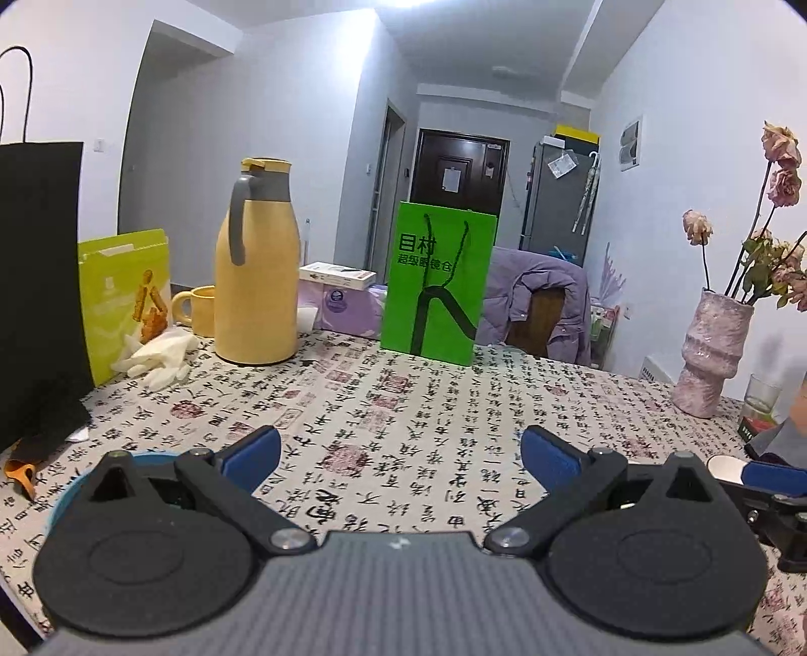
Prompt: Judging by the image, how wide do you think the green paper bag at (441, 247) is in millimeters?
Response: 173

Prompt: How long is the green paper bag at (441, 247) from one end to the other in millimeters?
Response: 274

Prompt: Tell me the distance from the viewpoint to the green paper bag at (441, 247). [millimeters]
Response: 645

Prompt: What distance separates the pink vase at (718, 329) from the camera in millimeters?
Response: 522

